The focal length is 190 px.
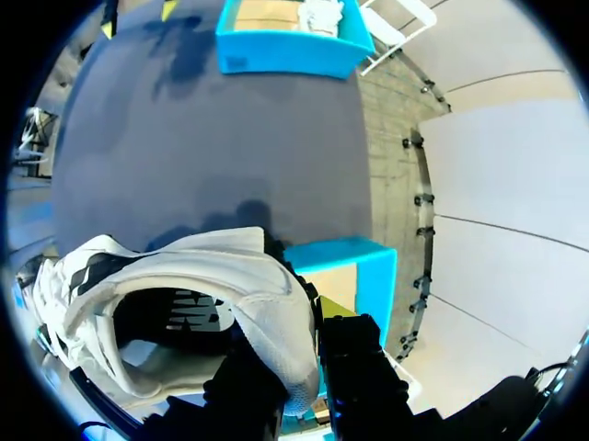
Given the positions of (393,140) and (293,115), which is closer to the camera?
(293,115)

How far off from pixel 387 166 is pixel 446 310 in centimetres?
148.0

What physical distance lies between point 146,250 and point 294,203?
0.350 meters

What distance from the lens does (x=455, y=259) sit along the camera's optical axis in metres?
1.284

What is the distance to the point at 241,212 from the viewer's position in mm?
370

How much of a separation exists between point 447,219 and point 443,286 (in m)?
0.653

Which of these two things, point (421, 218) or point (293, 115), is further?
point (421, 218)

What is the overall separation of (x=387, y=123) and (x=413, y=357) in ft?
8.935

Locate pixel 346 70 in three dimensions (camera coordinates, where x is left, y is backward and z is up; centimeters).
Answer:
(-9.1, -33.5, 36.1)

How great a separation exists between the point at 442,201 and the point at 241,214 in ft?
5.212

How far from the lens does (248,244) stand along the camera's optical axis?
0.401ft

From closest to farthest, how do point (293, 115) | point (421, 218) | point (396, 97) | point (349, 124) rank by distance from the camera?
point (293, 115)
point (349, 124)
point (396, 97)
point (421, 218)

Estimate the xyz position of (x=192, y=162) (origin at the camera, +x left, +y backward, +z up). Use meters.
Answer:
(0.227, -0.323, 0.127)

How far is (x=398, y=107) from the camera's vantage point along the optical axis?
1.297 m

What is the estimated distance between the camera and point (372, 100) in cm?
122.0

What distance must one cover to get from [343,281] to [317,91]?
46.2cm

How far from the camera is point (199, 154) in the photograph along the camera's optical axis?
1.064ft

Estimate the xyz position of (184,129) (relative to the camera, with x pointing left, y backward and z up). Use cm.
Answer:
(25.2, -30.3, 19.9)

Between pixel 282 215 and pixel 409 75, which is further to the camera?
pixel 409 75

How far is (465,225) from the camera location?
1.134 metres

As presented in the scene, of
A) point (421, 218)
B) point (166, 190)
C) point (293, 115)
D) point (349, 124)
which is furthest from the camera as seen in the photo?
point (421, 218)

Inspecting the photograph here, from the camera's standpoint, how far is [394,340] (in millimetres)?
1779

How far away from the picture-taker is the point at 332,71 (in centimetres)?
34.2
